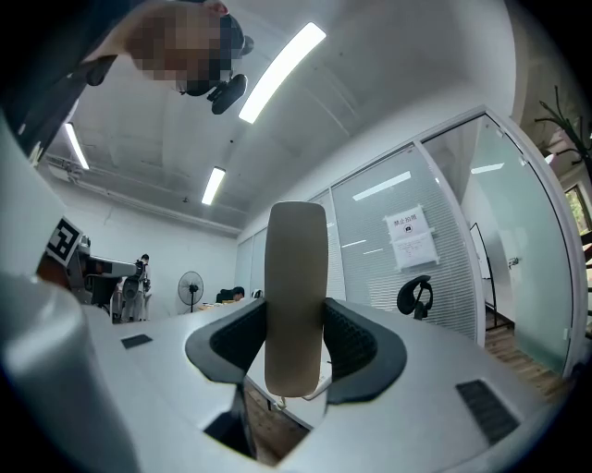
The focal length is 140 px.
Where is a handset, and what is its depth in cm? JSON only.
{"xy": [296, 296], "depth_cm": 9.1}
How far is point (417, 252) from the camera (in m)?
0.857
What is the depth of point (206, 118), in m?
1.710
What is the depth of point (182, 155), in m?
2.257
